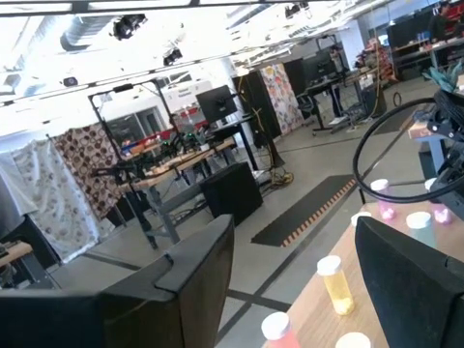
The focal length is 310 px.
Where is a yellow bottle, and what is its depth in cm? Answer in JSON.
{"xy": [330, 265], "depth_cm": 34.0}
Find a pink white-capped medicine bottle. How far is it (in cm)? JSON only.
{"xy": [277, 333], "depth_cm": 27.8}
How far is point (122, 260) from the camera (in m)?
3.40
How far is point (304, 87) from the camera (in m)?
5.41
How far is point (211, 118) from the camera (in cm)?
391.8
